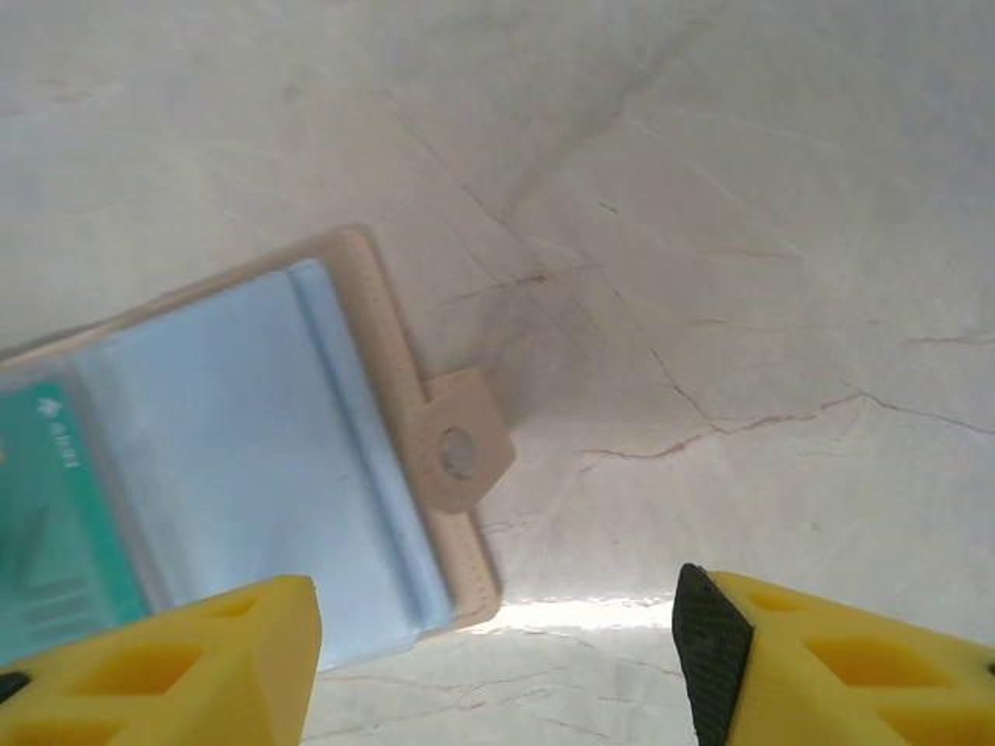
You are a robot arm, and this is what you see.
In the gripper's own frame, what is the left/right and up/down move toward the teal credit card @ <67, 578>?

11.3 cm to the left and 4.6 cm down

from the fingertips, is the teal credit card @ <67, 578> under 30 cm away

Yes

